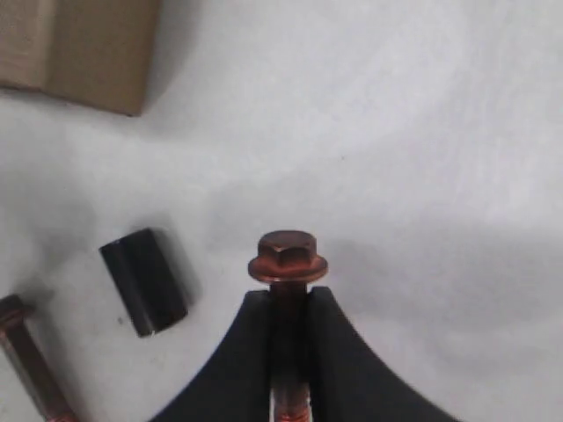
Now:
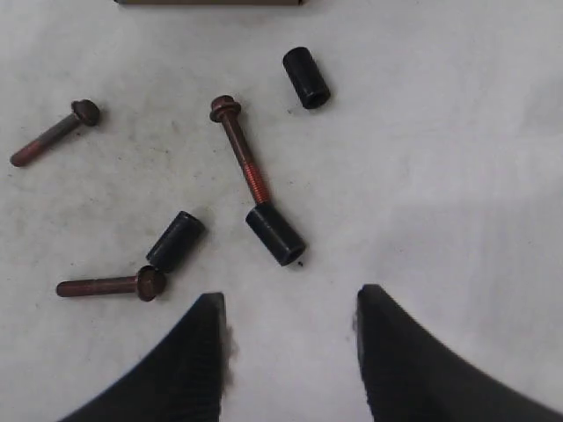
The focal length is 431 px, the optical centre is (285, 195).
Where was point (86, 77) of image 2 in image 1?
out of view
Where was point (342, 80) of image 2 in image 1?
[207, 277]
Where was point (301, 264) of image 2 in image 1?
out of view
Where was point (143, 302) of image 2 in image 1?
out of view
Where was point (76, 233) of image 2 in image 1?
out of view
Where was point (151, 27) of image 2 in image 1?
out of view
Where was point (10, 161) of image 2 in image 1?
out of view
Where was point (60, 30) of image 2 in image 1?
out of view
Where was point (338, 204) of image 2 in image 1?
out of view
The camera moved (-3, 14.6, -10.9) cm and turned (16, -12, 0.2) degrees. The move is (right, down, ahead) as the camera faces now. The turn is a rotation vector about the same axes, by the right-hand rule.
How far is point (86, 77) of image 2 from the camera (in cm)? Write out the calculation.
Match in image 1: out of view, so can't triangulate
Estimated depth ≈ 32.3 cm
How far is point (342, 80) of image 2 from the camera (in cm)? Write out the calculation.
Match in image 1: (207, 277)
Lens distortion: small
With the camera's turn undone = (207, 277) rotated by (-16, 12, -0.2) degrees = (296, 410)
Parallax in y = 410 - 80 = 330 px
Pixels from centre = 410 - 195 = 215 px
Depth = (focal length · move down - pixels from centre · move ahead) / parallax = (431 · 14.6 - 215 · (-10.9)) / 330 = (6292.6 - (-2343.5)) / 330 = 8636.1 / 330 = 26.2 cm
